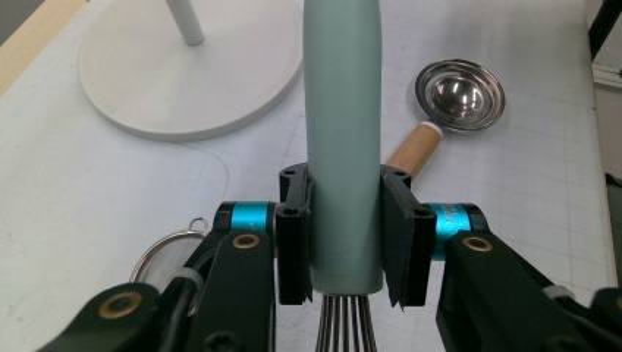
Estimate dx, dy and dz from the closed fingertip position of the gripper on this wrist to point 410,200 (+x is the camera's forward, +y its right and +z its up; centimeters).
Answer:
(-3.4, 1.4, 0.0)

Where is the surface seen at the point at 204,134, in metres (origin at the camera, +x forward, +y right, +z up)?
(0.254, -0.084, 0.032)

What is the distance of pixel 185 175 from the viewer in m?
0.246

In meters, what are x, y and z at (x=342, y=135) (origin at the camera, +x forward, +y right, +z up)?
(0.086, 0.009, 0.011)

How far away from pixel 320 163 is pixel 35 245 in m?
0.245

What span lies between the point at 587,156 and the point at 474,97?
0.324 feet

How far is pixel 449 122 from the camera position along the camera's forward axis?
252 millimetres

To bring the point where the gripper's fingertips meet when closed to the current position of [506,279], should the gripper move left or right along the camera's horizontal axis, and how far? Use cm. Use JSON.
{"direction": "right", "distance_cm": 2.6}

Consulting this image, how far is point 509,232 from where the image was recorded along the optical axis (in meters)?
0.225

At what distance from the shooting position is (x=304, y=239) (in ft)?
0.247

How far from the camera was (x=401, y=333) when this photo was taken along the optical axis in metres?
0.198

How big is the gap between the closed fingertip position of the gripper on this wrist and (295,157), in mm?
142

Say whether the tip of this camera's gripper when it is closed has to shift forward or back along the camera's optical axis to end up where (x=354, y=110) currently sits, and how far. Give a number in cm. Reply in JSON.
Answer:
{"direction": "back", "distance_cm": 2.7}

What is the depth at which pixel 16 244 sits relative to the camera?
0.737 feet

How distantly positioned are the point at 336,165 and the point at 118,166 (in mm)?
228

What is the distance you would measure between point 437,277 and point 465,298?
165 mm

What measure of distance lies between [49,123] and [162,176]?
0.387 feet

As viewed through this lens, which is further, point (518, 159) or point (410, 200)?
point (518, 159)

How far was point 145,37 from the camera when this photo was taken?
11.53 inches

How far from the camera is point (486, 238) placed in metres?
0.071

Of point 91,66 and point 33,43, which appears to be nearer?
point 91,66

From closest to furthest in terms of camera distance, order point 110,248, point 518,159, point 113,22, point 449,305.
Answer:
1. point 449,305
2. point 110,248
3. point 518,159
4. point 113,22

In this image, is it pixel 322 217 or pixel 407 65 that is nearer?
pixel 322 217

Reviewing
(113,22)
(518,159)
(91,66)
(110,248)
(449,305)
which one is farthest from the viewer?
(113,22)

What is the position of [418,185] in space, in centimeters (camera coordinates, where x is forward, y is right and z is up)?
(24.1, 8.3, -0.8)

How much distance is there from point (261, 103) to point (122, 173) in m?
0.123

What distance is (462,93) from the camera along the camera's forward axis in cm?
26.4
